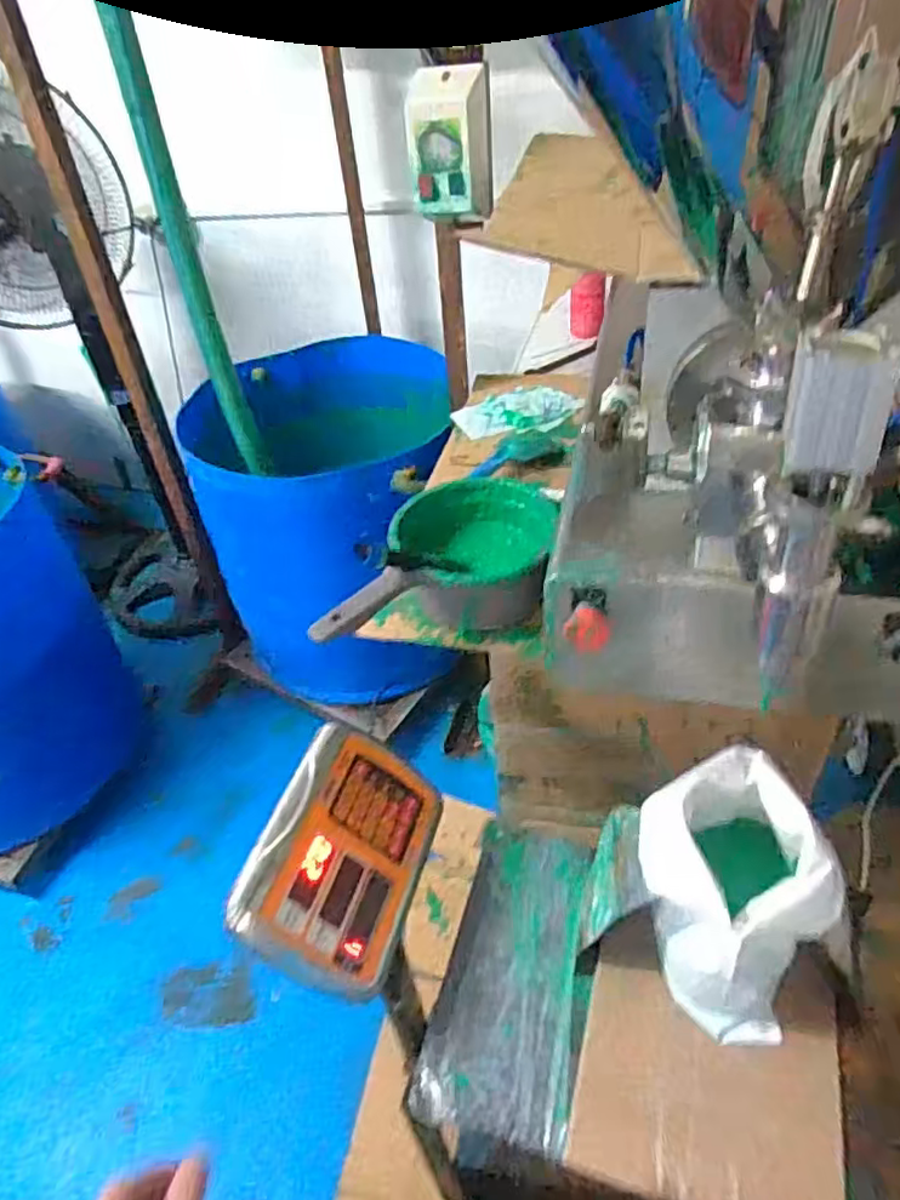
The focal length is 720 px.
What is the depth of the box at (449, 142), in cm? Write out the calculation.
Opposite edges: (446, 65), (452, 223)
True span ≈ 20.2 cm
Span in pixels = √((452 - 446)² + (223 - 65)²) = 158 px
Distance = focal length · true span / span in pixels = 720 · 20.2 / 158 = 92.1 cm
